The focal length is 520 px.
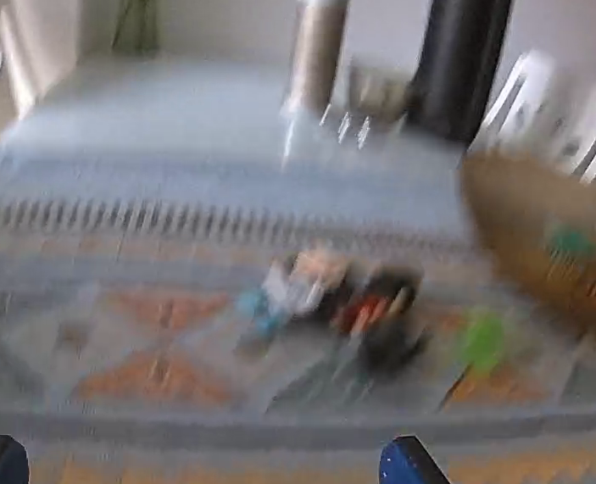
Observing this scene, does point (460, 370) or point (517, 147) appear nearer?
point (460, 370)

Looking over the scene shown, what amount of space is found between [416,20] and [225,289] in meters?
0.964

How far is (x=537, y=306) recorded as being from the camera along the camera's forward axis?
0.394 m

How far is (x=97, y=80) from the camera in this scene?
0.722m

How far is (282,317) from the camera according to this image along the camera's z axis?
1.015 feet

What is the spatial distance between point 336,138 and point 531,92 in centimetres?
60.2

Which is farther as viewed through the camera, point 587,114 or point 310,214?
point 587,114

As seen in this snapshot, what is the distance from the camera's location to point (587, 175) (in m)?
0.807

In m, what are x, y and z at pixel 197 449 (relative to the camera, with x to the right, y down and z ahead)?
(-0.042, 0.091, 0.214)

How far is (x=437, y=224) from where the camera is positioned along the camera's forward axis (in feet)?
1.585

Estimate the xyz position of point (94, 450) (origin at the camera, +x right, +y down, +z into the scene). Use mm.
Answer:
(-86, 90, 199)

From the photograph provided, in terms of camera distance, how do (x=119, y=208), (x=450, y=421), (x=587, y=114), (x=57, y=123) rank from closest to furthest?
(x=450, y=421), (x=119, y=208), (x=57, y=123), (x=587, y=114)

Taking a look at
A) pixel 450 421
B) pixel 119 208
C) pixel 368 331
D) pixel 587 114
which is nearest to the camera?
pixel 450 421

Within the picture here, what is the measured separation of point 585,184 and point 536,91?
22.71 inches

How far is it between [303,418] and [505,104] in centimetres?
101.9

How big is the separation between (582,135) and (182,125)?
2.332 ft

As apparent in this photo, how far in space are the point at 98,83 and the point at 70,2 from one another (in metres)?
0.222

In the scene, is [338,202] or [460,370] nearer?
[460,370]

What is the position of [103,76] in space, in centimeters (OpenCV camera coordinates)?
(-29.2, -26.5, 74.5)

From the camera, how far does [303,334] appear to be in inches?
11.87

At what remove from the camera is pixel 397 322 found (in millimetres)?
304

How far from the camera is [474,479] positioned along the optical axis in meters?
0.230

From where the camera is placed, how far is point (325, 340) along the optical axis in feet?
0.987
